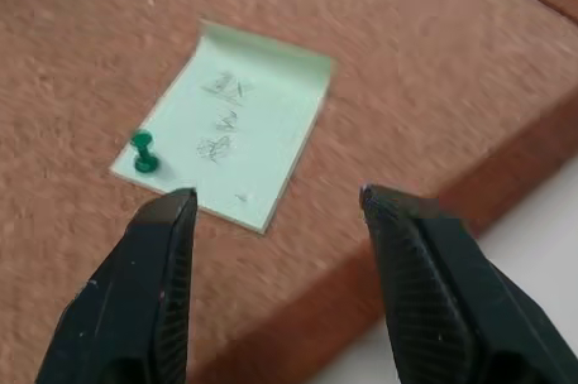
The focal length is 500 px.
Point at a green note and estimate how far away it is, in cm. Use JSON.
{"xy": [229, 126], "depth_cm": 16.8}
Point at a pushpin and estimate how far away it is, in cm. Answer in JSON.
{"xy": [148, 163], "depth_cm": 15.3}
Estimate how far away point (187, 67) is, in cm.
18.3
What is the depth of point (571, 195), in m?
0.167
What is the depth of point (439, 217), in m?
0.083
